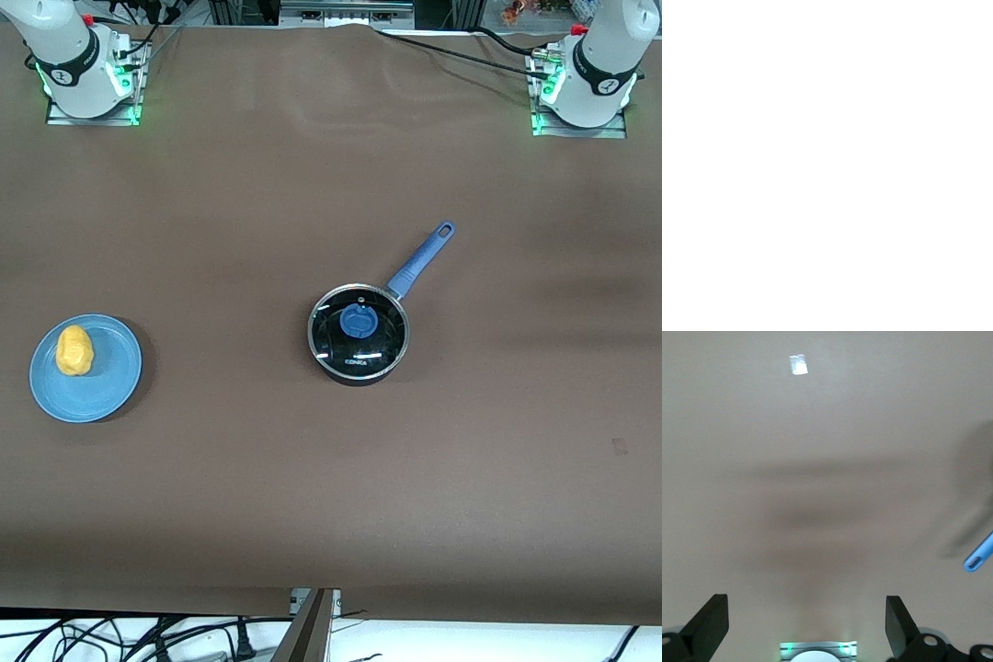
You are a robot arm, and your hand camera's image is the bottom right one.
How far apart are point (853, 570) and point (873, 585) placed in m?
0.063

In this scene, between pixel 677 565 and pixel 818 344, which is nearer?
pixel 818 344

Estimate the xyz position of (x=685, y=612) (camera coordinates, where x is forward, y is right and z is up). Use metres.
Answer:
(0.645, -0.350, -0.286)

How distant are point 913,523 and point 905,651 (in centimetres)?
50.3

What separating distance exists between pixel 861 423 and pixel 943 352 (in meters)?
0.188

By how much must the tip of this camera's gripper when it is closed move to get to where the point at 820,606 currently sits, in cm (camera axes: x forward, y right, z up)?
(48.1, -0.4, -20.3)

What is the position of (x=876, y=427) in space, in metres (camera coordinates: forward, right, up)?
(0.513, 0.093, 0.132)

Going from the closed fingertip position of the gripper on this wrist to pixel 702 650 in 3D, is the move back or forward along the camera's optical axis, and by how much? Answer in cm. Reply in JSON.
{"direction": "back", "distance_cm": 4.4}

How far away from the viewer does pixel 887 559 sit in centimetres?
60.5

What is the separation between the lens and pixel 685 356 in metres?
0.469

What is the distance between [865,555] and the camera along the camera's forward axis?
0.601 meters

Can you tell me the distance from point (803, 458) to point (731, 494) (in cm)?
16.8

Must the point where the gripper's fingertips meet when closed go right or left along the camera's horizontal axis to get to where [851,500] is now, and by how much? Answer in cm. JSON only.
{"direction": "right", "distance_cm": 6.3}

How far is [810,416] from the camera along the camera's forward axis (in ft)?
1.655

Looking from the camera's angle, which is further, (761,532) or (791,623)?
(791,623)

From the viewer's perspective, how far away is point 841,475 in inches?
21.34

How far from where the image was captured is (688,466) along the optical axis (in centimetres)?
53.1

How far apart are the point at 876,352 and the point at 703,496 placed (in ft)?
1.428

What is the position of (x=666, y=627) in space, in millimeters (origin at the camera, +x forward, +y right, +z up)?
(659, -405, -329)

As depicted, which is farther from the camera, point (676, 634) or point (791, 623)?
point (791, 623)

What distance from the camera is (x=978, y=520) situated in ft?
1.895

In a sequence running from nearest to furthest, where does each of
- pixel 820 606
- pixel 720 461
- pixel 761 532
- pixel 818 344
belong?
pixel 818 344, pixel 720 461, pixel 761 532, pixel 820 606

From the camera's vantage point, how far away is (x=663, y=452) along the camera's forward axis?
521 mm

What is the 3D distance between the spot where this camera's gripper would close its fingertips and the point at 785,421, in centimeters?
40.6

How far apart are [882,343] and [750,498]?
38.4 centimetres

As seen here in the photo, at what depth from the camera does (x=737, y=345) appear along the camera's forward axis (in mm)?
465

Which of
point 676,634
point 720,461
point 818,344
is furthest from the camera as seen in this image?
point 720,461
